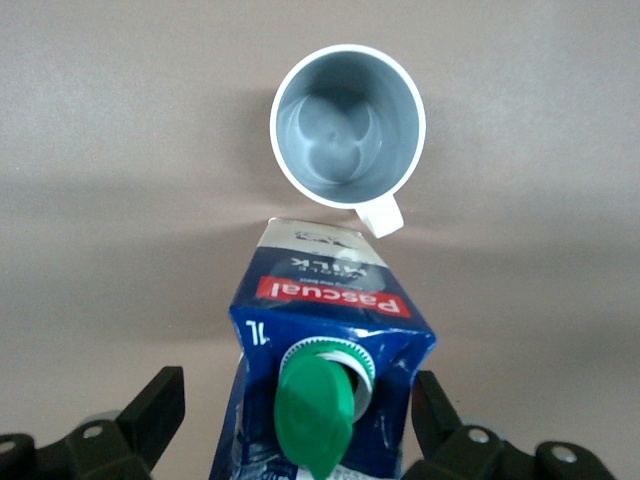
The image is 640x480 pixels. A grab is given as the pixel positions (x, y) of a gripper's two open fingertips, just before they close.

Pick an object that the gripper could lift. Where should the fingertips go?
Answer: [[260, 143], [404, 187]]

